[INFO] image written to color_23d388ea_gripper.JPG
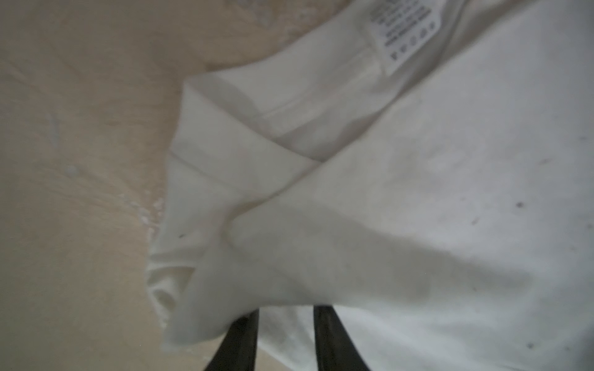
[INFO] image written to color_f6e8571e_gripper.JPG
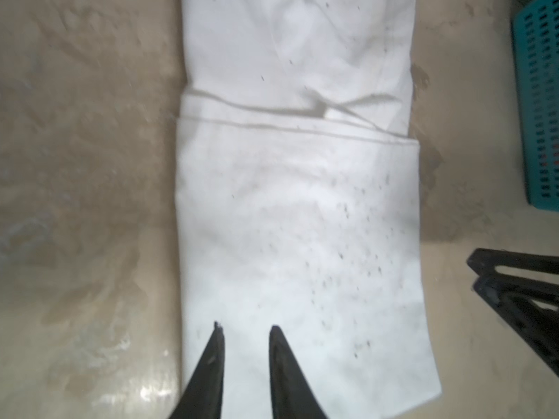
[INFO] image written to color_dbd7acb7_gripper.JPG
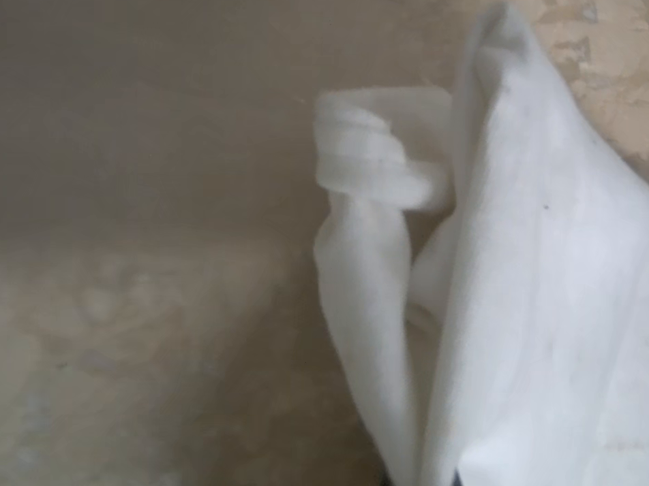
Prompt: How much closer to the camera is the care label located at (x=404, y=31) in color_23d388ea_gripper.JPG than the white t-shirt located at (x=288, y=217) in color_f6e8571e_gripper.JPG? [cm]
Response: 8.8 centimeters

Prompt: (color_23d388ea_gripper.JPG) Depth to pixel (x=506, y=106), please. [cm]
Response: 7.7 centimeters

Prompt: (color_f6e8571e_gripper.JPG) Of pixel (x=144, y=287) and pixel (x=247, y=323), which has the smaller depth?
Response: Pixel (x=144, y=287)

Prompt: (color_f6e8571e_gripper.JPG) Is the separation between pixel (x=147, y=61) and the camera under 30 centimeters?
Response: Yes

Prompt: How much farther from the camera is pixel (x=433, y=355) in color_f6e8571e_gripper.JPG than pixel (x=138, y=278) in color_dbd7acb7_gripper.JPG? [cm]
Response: 12.8 centimeters

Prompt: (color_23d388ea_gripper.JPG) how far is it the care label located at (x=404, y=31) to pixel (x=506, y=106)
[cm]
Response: 4.6 centimeters

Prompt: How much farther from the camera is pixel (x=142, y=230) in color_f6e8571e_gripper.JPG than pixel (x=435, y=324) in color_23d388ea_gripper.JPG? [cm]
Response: 3.5 centimeters

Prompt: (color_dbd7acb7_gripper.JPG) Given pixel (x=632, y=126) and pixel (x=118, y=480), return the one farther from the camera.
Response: Pixel (x=632, y=126)

